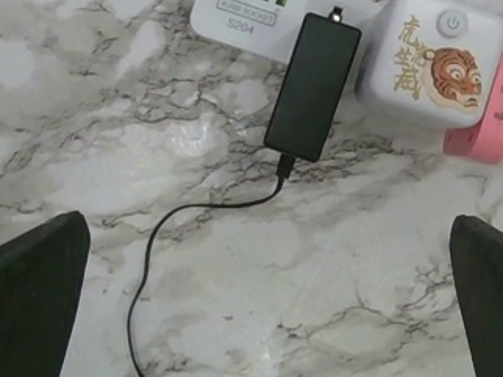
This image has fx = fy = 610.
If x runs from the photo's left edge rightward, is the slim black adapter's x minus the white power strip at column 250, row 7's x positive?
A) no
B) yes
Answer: B
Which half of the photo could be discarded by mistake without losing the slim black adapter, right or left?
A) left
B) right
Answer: A
